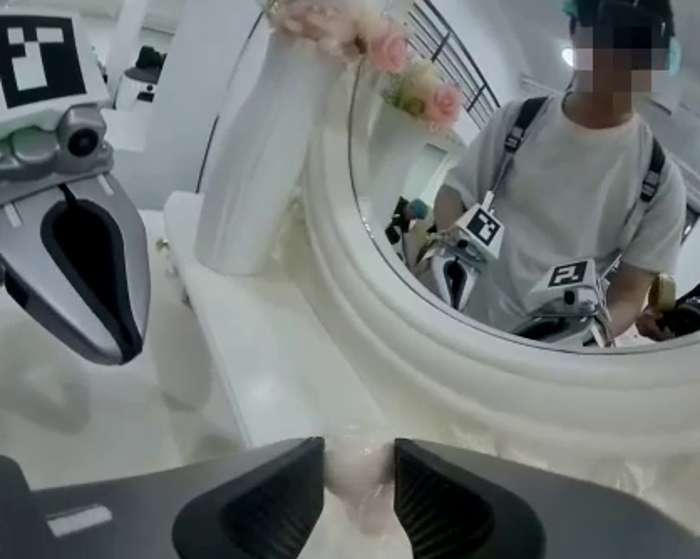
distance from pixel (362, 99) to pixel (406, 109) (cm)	5.3
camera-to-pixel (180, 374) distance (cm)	24.2
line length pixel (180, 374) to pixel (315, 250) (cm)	20.6
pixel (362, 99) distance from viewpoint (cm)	27.6
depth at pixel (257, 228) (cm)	26.5
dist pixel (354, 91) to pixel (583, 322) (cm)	37.8
